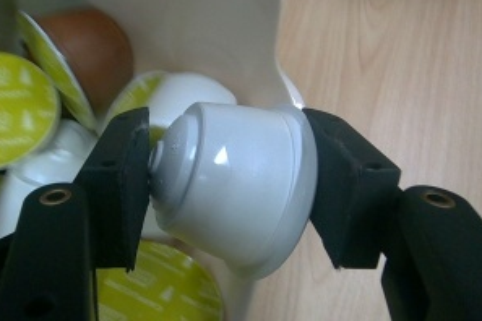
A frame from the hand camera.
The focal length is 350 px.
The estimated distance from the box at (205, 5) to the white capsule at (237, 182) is 76 mm.
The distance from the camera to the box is 130 mm.
